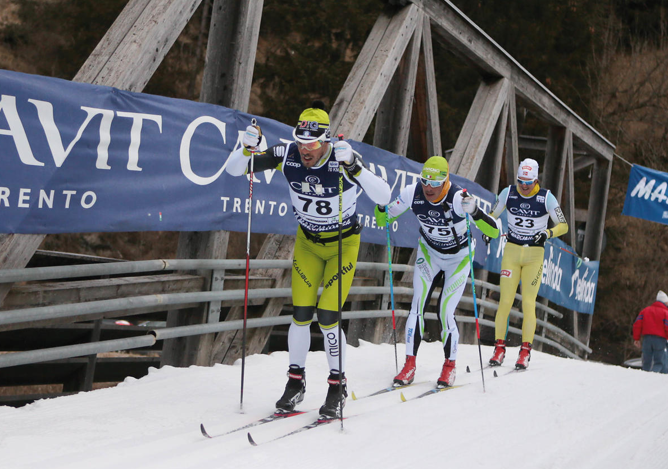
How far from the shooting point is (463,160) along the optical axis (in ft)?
39.9

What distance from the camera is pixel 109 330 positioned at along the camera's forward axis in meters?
8.56

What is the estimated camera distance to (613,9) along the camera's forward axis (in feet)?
113

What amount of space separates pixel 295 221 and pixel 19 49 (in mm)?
18760

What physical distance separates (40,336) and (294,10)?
15725 millimetres

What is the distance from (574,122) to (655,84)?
16.3 metres

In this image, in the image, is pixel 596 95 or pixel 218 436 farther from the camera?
pixel 596 95

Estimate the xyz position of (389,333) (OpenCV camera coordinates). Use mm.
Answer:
(681, 1230, 10273)

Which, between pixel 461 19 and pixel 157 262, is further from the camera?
pixel 461 19

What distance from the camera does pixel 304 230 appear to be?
228 inches

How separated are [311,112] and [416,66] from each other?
4978 mm

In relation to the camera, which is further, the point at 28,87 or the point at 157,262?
the point at 157,262

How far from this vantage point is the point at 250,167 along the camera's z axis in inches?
241

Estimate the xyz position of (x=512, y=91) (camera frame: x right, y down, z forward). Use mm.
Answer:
(2826, -2282, 13382)

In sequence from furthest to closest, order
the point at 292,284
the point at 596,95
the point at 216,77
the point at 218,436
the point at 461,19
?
1. the point at 596,95
2. the point at 461,19
3. the point at 216,77
4. the point at 292,284
5. the point at 218,436

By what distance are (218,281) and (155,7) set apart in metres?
2.36

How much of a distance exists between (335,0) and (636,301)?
1587 cm

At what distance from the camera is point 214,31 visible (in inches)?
287

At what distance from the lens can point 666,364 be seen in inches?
573

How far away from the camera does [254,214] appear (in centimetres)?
746

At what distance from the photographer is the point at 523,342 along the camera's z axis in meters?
9.60

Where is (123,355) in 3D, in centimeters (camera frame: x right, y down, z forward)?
(-251, 145, 960)

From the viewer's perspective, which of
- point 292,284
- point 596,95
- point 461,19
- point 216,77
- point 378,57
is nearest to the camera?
point 292,284
